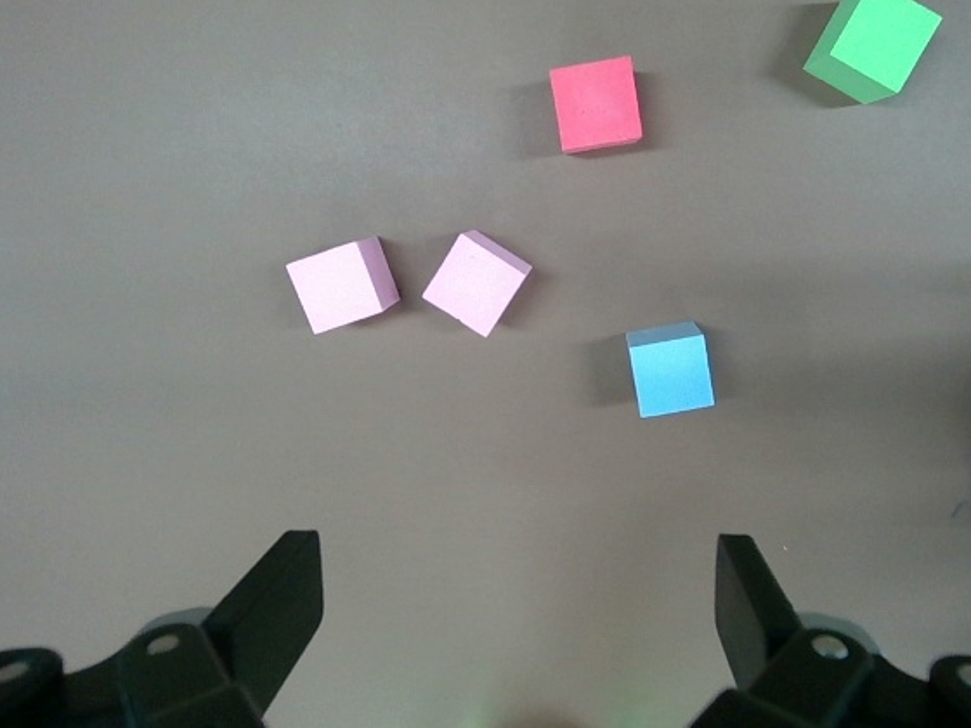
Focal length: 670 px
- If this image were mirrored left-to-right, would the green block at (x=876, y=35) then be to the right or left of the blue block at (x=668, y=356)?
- Left
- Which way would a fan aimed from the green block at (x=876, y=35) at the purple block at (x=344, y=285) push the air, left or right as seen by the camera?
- Left
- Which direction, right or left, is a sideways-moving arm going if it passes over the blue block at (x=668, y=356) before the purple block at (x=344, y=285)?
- Left
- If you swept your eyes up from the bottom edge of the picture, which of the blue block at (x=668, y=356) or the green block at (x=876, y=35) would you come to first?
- The blue block
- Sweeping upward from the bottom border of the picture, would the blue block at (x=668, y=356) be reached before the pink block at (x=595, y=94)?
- Yes
